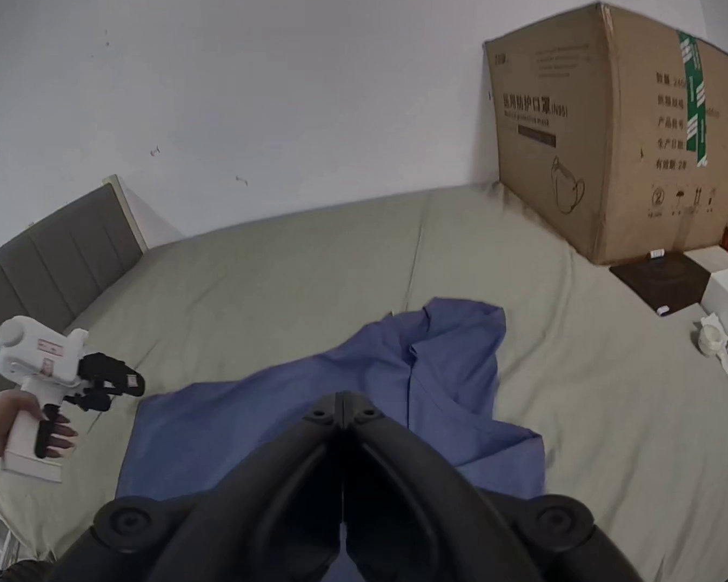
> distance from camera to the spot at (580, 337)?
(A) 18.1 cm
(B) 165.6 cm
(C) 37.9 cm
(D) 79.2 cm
C
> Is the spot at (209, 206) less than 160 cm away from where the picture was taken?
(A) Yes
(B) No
A
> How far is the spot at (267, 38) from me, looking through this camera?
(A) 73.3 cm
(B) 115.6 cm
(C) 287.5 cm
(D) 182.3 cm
A
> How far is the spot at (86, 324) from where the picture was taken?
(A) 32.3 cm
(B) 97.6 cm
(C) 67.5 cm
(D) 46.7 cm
C
